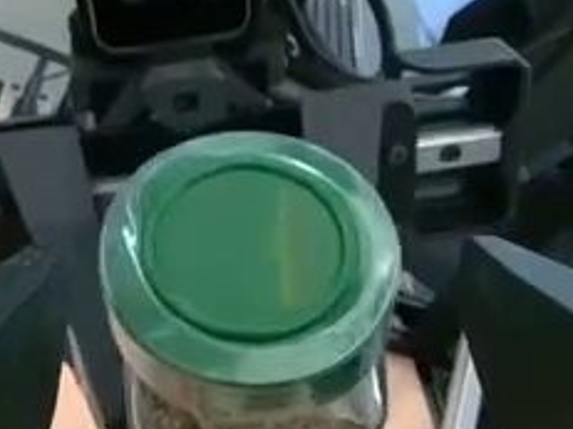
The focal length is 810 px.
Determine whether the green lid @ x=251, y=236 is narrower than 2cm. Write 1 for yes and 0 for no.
0

